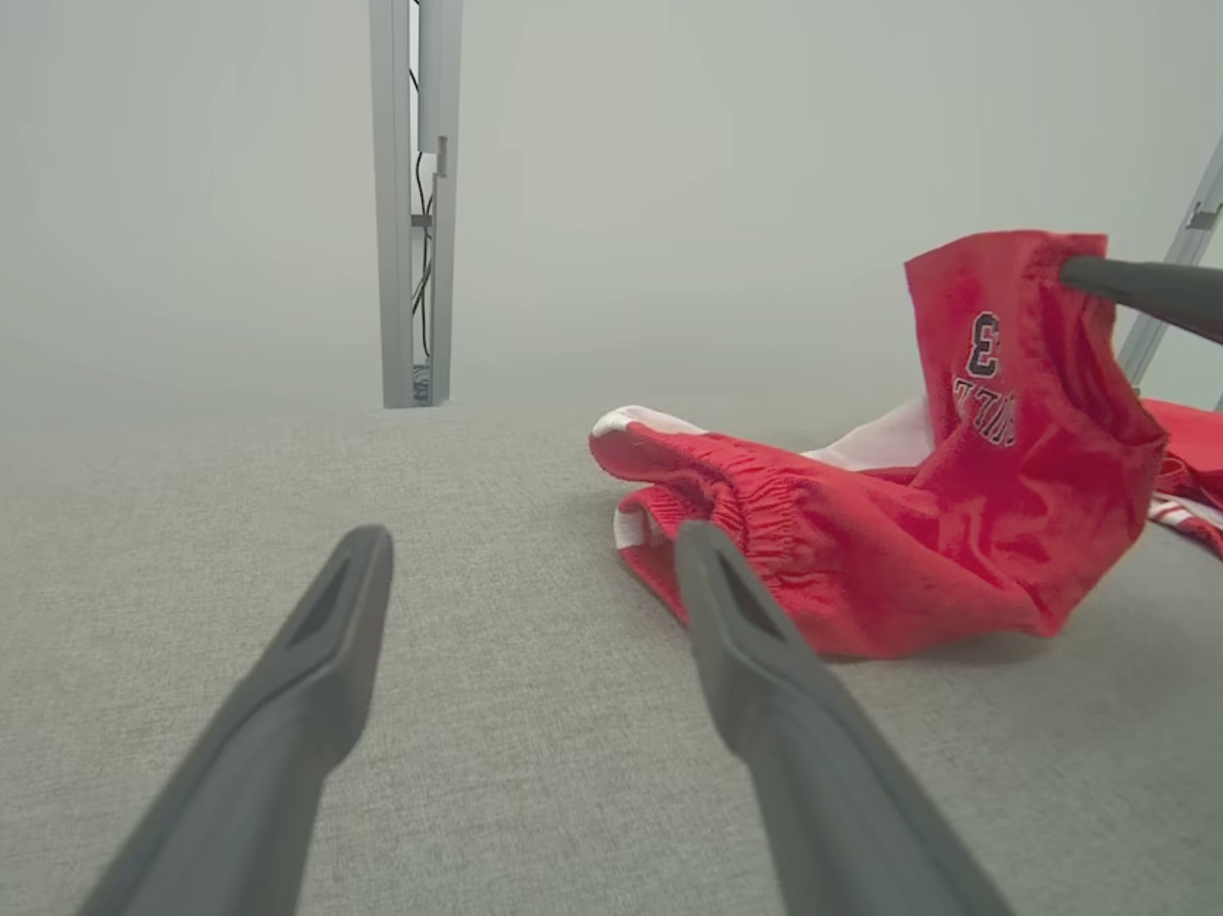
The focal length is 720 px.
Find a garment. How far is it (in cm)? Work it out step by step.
Location: (931, 532)
Opposite edges: (623, 558), (1134, 396)
Apparent size = √((1134 - 623)² + (558 - 396)²) = 536 px
Real size ≈ 19.1 cm
Distance = focal length × real size / apparent size = 720 × 19.1 / 536 = 25.7 cm
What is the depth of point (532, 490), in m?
0.36
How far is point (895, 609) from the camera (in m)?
0.25
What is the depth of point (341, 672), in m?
0.08
